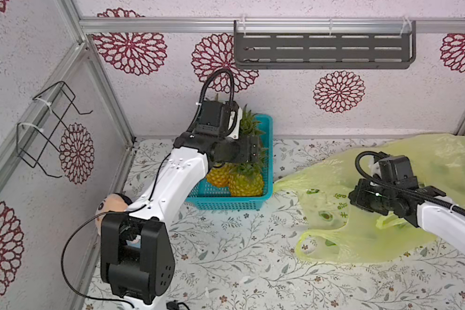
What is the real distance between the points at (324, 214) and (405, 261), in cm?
25.6
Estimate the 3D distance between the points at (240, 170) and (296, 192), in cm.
23.8
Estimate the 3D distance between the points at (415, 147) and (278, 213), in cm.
51.7
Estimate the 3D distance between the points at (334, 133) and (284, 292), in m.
0.62
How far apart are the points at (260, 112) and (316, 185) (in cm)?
36.4
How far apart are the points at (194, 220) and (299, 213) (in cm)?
31.2
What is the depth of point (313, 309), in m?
0.86
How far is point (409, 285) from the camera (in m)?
0.90
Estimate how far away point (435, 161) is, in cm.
113.9
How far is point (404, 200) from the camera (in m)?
0.69
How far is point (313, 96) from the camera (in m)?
1.16
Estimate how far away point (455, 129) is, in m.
1.26
